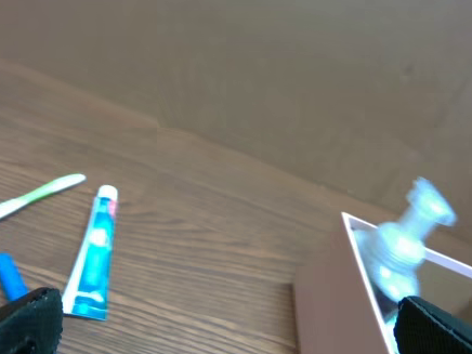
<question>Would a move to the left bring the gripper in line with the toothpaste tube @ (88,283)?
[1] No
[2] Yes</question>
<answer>[2] Yes</answer>
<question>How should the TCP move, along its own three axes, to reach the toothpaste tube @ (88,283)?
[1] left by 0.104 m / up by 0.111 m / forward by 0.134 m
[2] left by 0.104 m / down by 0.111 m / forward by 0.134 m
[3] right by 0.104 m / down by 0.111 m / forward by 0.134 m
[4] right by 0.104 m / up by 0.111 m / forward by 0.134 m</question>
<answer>[2] left by 0.104 m / down by 0.111 m / forward by 0.134 m</answer>
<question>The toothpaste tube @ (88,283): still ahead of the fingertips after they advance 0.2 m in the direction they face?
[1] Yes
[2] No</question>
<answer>[2] No</answer>
